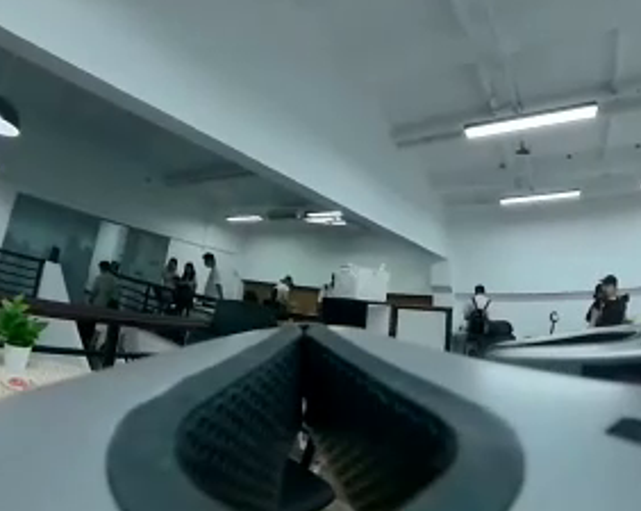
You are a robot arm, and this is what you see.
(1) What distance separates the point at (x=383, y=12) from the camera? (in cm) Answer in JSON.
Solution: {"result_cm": 265.0}
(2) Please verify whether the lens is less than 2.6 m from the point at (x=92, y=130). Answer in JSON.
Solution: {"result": false}
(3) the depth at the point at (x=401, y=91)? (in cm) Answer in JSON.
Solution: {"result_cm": 386.2}
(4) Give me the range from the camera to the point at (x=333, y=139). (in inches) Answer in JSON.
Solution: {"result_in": 131.5}
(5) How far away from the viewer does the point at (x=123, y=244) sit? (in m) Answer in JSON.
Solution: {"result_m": 7.031}
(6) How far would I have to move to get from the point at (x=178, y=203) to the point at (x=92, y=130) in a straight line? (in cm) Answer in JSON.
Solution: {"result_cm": 250.0}
